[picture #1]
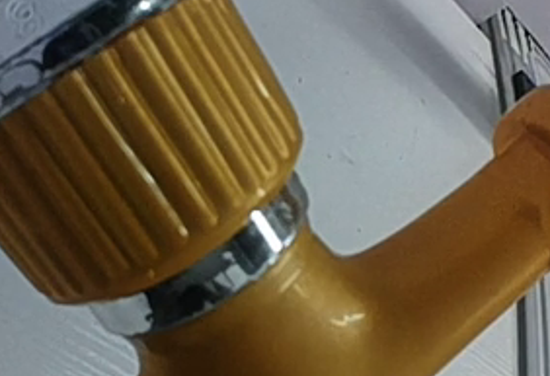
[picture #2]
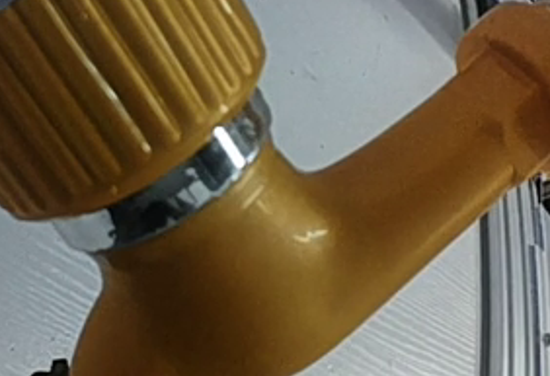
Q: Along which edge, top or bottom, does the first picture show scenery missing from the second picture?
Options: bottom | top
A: top
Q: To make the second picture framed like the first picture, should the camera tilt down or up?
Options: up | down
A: up
